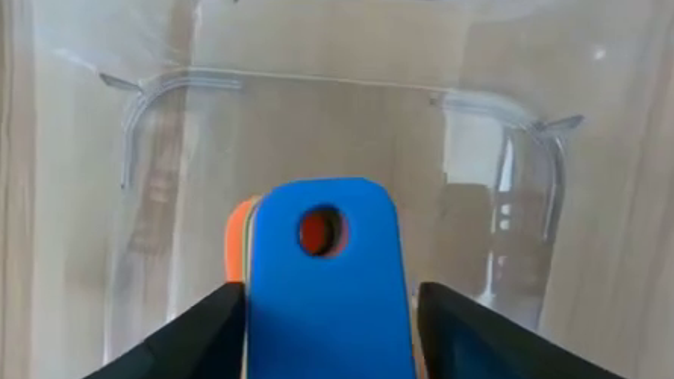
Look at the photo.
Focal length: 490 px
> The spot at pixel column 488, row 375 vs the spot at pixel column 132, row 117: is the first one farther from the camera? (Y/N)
N
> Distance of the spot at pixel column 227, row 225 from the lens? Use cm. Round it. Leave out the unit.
16
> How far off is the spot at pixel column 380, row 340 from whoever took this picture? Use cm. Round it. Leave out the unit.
9
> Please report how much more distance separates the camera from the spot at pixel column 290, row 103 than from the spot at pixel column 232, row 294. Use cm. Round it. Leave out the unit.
7
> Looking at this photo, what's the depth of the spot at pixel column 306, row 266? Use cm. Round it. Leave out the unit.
9
